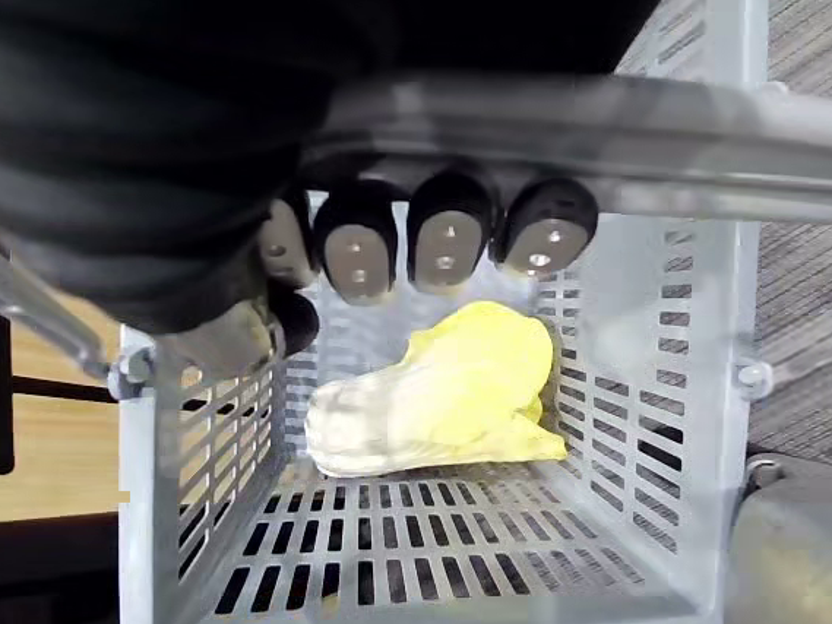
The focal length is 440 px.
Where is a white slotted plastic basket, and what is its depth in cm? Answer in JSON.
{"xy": [597, 547], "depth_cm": 24.5}
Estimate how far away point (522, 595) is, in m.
0.212
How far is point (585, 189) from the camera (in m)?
0.082
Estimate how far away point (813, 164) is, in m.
0.077
